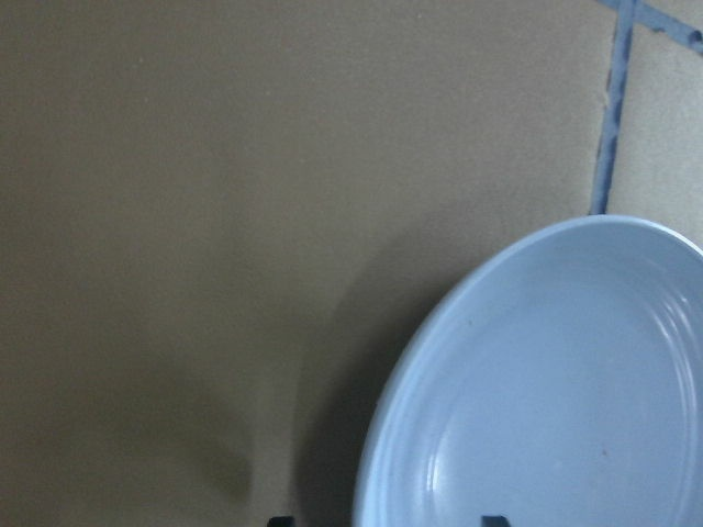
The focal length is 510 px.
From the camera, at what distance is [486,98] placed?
7.62 inches

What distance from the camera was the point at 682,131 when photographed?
0.237m

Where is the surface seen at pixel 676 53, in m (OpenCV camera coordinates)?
(0.149, -0.099, 0.234)

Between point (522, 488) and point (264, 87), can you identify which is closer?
point (264, 87)

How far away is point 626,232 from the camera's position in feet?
0.628

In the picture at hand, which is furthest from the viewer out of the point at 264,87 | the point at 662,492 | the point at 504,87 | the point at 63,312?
the point at 662,492

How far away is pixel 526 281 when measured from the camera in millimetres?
188

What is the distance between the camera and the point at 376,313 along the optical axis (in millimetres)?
177

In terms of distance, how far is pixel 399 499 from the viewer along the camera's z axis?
0.554 feet

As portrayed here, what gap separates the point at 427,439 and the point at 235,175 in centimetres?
11.1

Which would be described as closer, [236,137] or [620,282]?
[236,137]

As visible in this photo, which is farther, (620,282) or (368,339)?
(620,282)

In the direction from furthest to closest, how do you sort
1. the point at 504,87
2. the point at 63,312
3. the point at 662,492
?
the point at 662,492 > the point at 504,87 > the point at 63,312

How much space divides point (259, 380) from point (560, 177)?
143 mm

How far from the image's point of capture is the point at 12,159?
0.441 ft

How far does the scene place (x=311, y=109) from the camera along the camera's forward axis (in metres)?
0.167

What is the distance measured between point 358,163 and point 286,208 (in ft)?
0.099

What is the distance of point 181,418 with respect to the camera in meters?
0.152

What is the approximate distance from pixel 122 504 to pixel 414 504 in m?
0.093

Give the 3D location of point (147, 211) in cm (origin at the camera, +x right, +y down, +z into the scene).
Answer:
(-5.9, -1.6, 14.8)

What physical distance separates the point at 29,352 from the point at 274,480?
8.1 centimetres

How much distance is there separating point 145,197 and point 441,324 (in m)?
0.096

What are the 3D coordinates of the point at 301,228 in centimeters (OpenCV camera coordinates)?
(-1.6, -1.2, 16.6)
